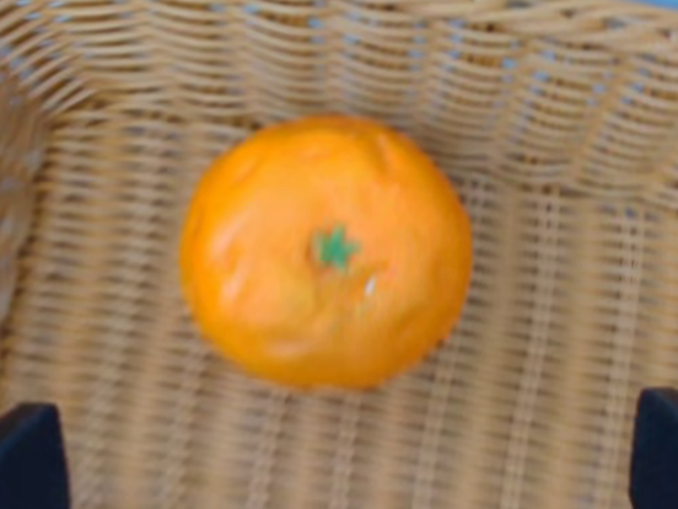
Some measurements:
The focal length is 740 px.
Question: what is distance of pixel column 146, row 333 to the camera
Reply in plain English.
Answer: That's 22.5 centimetres.

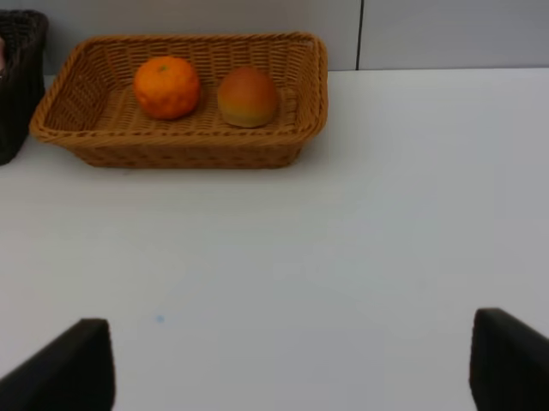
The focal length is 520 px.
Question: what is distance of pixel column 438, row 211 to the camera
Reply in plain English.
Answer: That's 49.8 centimetres.

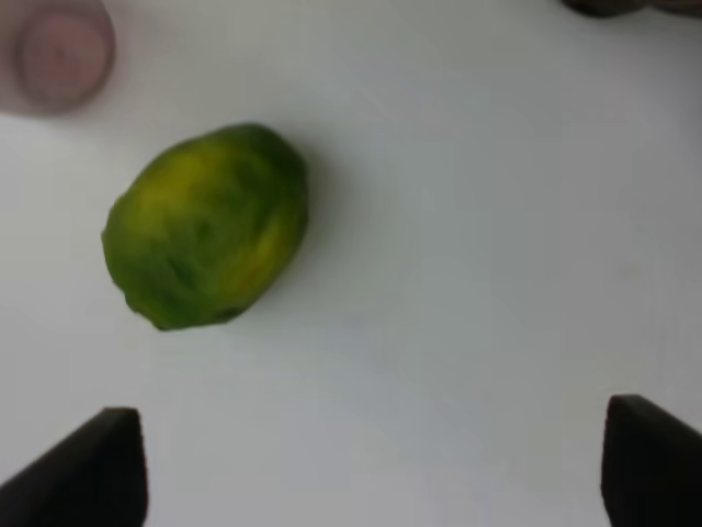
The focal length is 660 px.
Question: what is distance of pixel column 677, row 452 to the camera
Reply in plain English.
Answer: That's 9.3 centimetres.

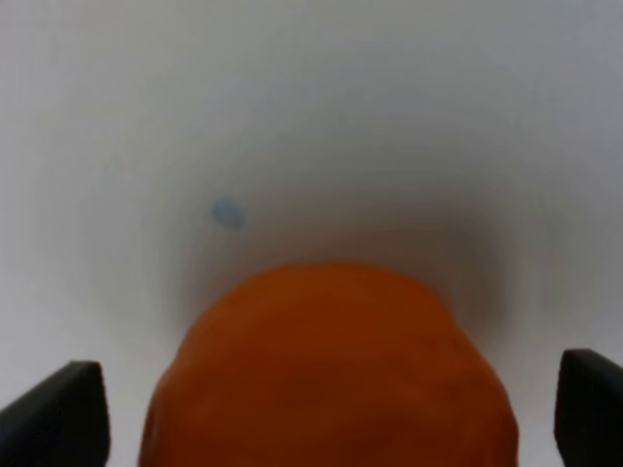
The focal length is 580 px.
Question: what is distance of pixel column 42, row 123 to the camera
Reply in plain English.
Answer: That's 13.9 centimetres.

